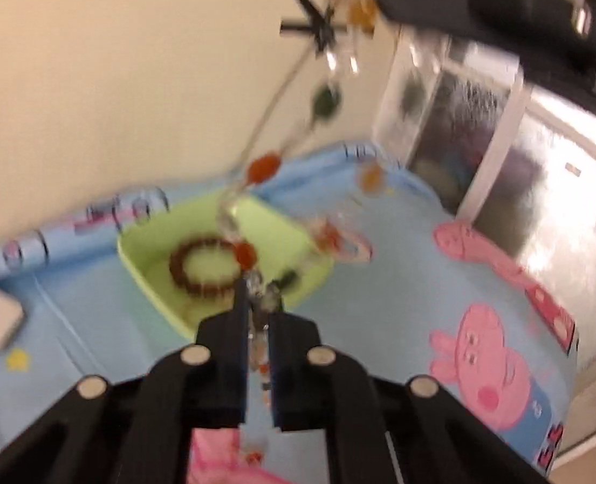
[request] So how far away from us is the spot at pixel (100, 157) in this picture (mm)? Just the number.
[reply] 304
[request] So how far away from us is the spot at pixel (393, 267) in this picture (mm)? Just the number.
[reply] 434
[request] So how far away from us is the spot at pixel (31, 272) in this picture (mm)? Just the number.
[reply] 263
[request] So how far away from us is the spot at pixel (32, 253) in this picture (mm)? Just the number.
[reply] 257
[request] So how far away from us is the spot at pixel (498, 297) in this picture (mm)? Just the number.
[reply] 431
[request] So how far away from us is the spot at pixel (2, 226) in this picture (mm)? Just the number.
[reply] 248
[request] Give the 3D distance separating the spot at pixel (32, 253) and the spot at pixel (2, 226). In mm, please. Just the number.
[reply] 51
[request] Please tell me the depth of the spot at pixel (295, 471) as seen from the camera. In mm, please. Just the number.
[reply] 219
